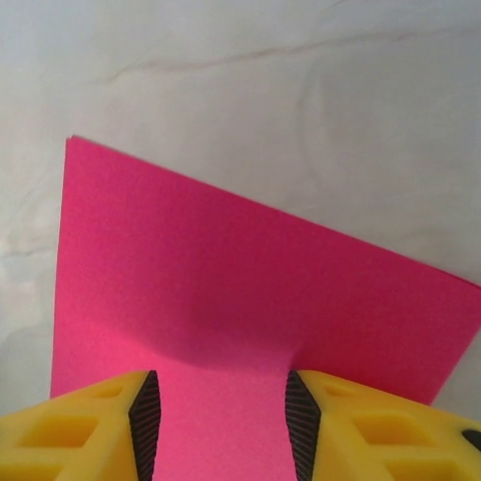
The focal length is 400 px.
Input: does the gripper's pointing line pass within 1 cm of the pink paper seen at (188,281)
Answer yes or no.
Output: No.
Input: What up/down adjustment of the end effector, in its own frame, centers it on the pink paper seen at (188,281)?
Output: Up 0.023 m.
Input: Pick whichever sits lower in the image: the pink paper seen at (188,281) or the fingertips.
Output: The fingertips.
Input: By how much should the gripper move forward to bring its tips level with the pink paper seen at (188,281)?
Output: 0.012 m.
